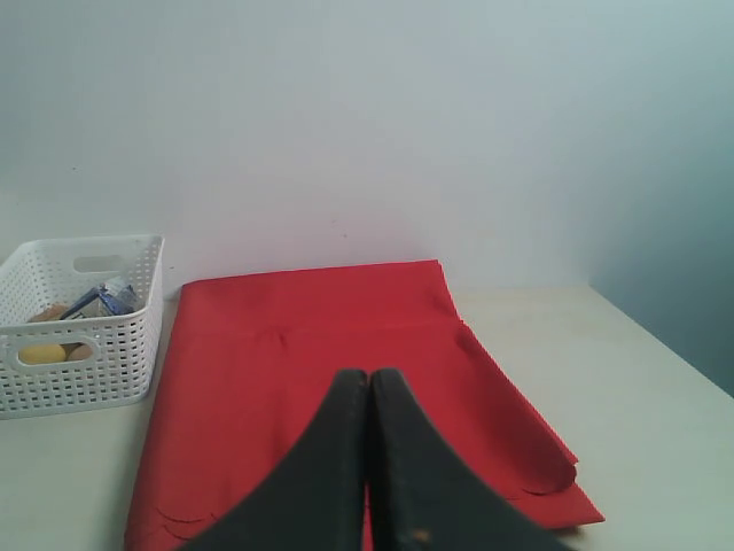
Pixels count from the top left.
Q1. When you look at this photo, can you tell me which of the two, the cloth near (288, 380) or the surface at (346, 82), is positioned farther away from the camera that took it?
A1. the surface at (346, 82)

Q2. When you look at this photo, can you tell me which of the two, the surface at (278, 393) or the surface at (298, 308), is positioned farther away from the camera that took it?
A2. the surface at (298, 308)

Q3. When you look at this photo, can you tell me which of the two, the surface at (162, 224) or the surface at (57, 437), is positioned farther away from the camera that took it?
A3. the surface at (162, 224)

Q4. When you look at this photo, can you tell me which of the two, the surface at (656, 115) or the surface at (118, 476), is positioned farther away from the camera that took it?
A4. the surface at (656, 115)

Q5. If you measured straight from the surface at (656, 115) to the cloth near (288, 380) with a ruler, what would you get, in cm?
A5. 53.6 centimetres

